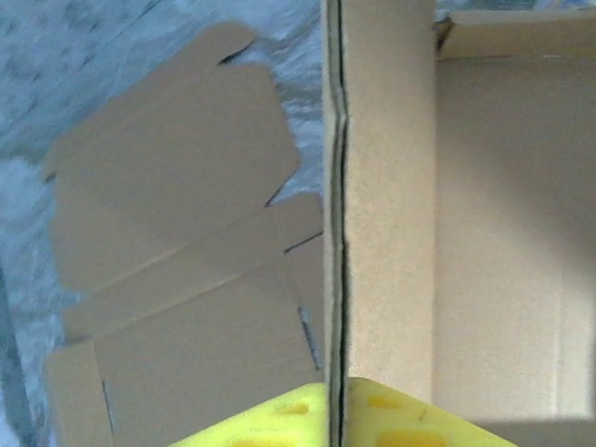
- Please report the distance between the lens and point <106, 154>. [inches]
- About 22.6in from the camera.
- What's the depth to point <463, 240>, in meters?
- 0.287m or so.
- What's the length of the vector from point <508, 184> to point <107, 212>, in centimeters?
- I'd say 45.3cm.
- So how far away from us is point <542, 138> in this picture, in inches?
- 10.6in, roughly.
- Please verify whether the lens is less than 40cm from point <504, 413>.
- Yes
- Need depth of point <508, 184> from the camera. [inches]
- About 10.9in.
